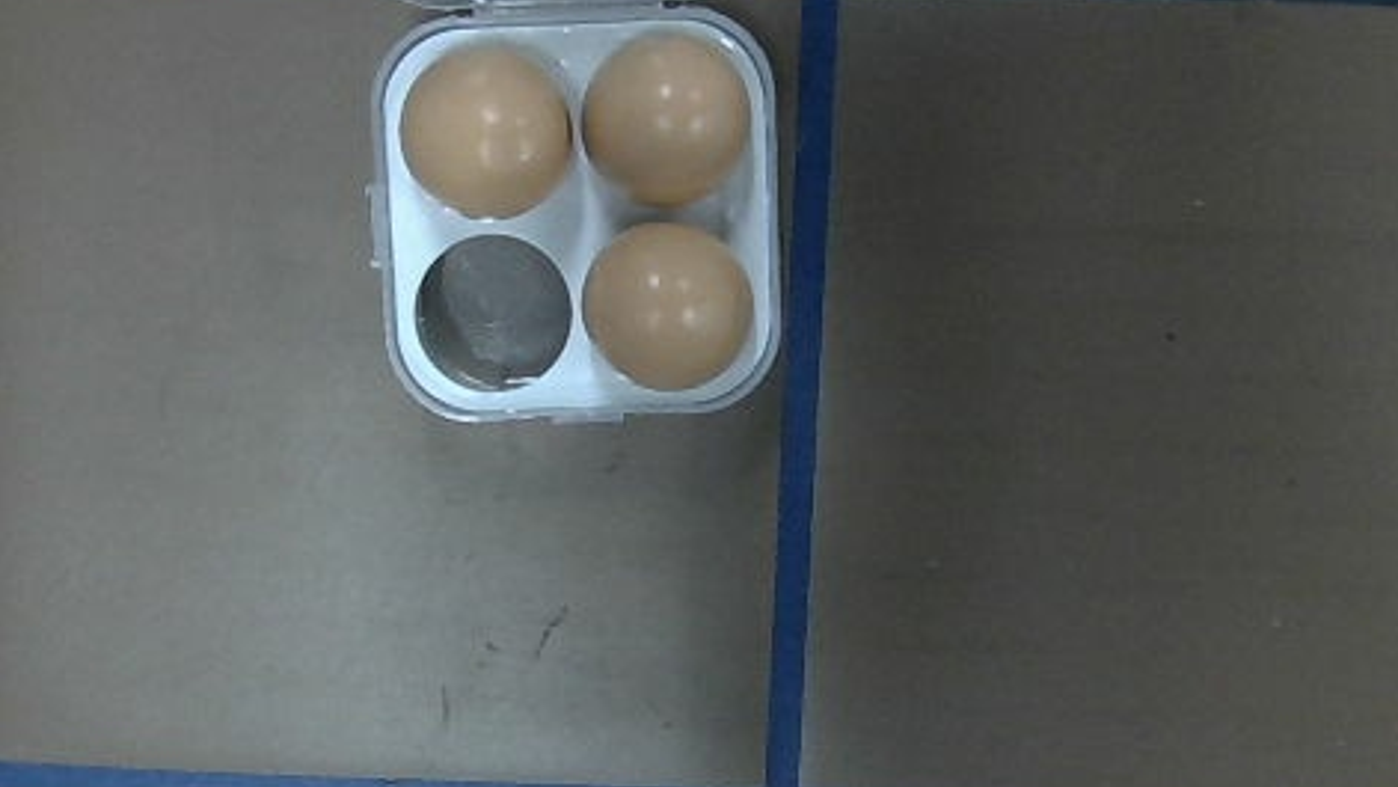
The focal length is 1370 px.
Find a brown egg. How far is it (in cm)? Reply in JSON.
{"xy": [666, 292], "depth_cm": 32.7}
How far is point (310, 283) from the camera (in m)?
0.39
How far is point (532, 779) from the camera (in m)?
0.40
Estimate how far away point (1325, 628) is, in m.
0.40
